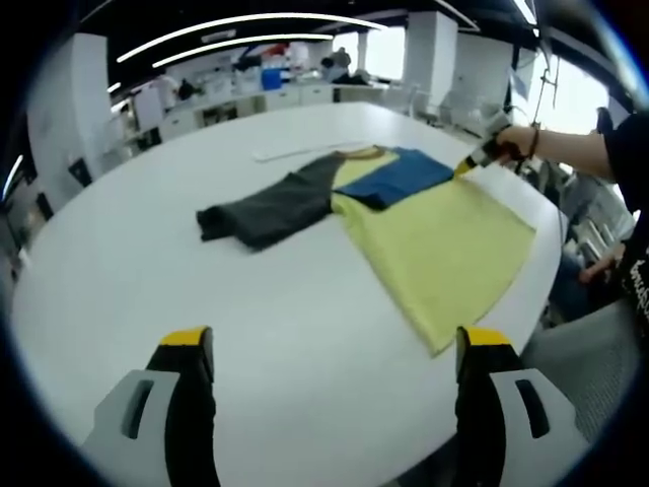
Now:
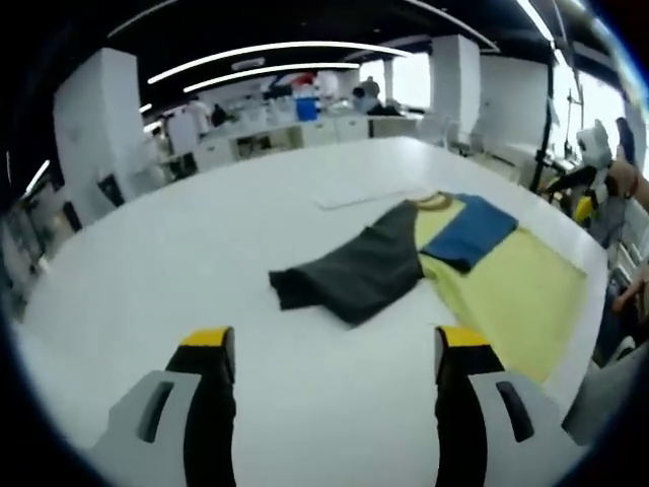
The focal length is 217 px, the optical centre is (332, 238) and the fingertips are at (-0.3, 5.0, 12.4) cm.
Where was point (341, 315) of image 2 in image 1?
[245, 241]
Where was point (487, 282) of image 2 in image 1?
[402, 220]
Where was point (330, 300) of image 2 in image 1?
[238, 230]
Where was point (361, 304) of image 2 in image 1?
[262, 231]
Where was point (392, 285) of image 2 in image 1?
[297, 216]
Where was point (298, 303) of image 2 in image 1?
[216, 235]
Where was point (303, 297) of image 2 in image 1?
[220, 230]
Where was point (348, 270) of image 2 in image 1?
[262, 206]
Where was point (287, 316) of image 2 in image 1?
[206, 246]
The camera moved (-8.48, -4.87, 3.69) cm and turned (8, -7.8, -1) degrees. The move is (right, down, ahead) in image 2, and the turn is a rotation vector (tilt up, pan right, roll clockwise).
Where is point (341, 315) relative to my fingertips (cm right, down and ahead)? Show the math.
Match in image 1: (245, 241)
Lens distortion: too large to triangulate
Estimated depth ≈ 24.0 cm
Right of the camera ≈ 1.0 cm
Down from the camera ≈ 8.8 cm
Offset = (right, down, depth) − fingertips = (1.0, 8.8, 24.0) − (-0.3, 5.0, 12.4) = (1.3, 3.8, 11.6) cm
If I closed now, would that point be between the fingertips? no
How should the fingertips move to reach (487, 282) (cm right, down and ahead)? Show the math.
Match in image 1: (402, 220)
Lens distortion: too large to triangulate
Estimated depth ≈ 25.8 cm
Right of the camera ≈ 23.1 cm
Down from the camera ≈ 6.5 cm
Offset = (right, down, depth) − fingertips = (23.1, 6.5, 25.8) − (-0.3, 5.0, 12.4) = (23.4, 1.5, 13.4) cm
If I closed now, would that point be between the fingertips? no
